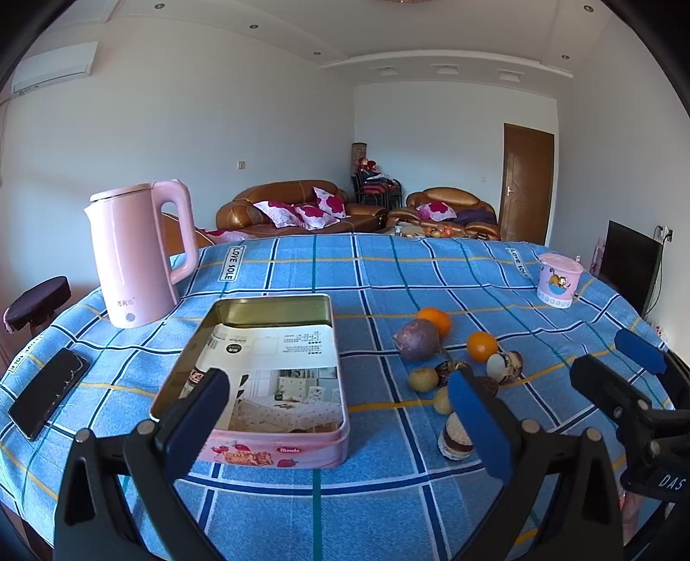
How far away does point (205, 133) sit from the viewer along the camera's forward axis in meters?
1.959

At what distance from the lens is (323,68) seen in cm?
292.7

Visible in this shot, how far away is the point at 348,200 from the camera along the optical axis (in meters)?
4.174

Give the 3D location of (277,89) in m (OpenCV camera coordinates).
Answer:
(-0.739, -2.527, 2.465)

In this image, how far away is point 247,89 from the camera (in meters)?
2.134

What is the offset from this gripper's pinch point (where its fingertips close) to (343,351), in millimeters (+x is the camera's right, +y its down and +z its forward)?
(8, 29, 166)

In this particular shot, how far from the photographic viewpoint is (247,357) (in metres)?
0.281

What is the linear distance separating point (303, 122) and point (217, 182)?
1.611 metres

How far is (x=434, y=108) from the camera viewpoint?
327.7cm

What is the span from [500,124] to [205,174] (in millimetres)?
4171

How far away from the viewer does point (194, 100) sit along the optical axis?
1704 millimetres

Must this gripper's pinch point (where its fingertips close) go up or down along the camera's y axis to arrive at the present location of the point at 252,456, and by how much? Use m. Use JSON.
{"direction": "down", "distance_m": 0.078}

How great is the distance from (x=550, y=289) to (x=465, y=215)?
3221 mm

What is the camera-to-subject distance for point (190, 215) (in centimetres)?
35.2

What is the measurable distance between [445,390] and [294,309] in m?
0.205

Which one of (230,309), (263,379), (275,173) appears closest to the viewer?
(263,379)

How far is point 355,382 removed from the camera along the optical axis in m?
0.249

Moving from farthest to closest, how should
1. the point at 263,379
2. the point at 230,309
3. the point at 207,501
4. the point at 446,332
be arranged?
the point at 230,309, the point at 446,332, the point at 263,379, the point at 207,501

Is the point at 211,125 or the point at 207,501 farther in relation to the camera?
the point at 211,125

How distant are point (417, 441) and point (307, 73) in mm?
4159

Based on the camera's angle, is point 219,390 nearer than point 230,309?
Yes

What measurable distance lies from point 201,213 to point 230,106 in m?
1.206

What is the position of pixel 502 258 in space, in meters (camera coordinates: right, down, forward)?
(0.369, -0.082, 0.503)

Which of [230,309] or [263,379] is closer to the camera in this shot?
[263,379]

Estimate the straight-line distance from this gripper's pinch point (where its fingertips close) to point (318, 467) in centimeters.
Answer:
9.7

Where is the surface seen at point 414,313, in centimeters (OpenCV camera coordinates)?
(11.0, 2.6, 36.8)

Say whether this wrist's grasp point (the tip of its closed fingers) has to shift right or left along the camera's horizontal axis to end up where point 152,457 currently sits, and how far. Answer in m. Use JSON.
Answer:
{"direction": "left", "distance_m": 0.050}
